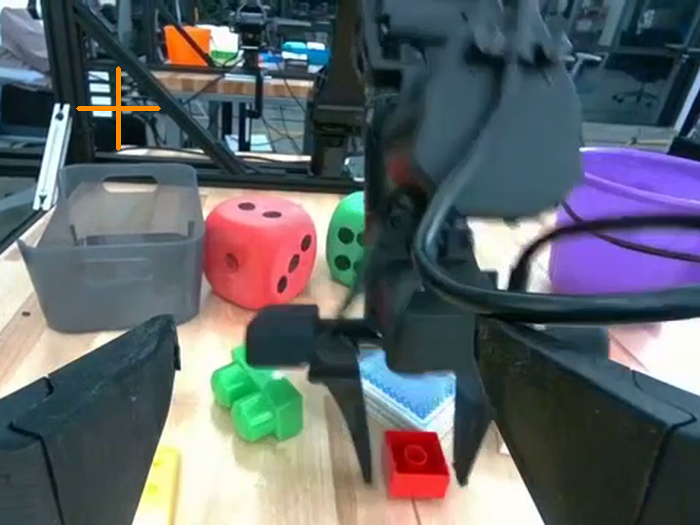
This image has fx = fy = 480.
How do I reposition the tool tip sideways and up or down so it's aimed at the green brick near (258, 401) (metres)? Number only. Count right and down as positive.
-0.03, +0.13
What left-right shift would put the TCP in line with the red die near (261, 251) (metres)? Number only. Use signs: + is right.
-0.03
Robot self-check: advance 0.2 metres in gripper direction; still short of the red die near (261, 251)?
Yep.
